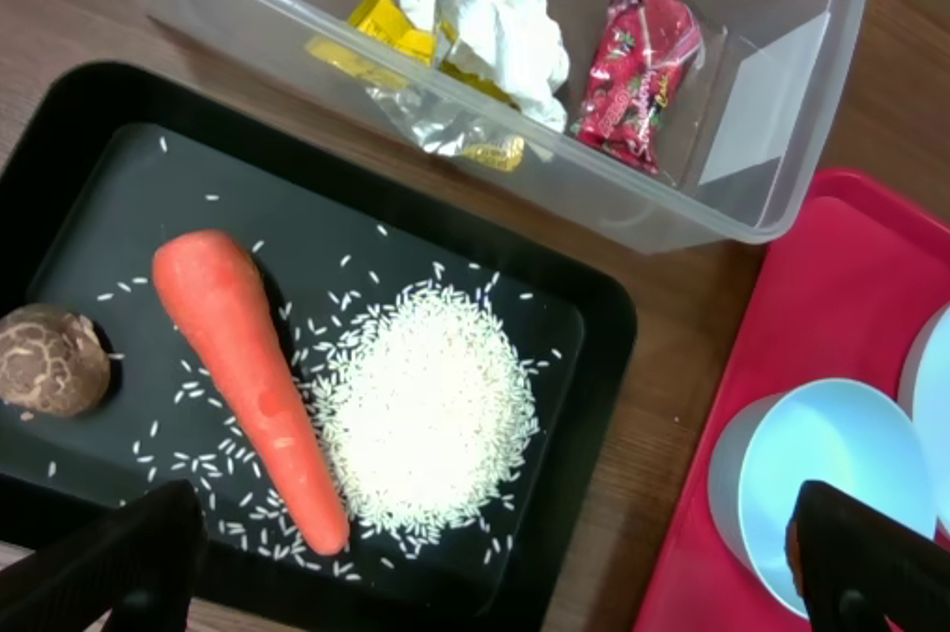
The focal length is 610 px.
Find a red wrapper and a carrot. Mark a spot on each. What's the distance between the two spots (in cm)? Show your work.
Red wrapper: pixel (640, 62), depth: about 32.0 cm
Carrot: pixel (249, 380), depth: about 25.3 cm
Offset across the image: about 23.9 cm
Depth offset = 32.0 - 25.3 = 6.7 cm
Straight-line distance = sqrt(offset across the image^2 + depth offset^2) = sqrt(23.9^2 + 6.7^2) = 24.8 cm
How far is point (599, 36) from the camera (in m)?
0.34
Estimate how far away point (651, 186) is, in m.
0.24
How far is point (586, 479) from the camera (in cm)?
28.0
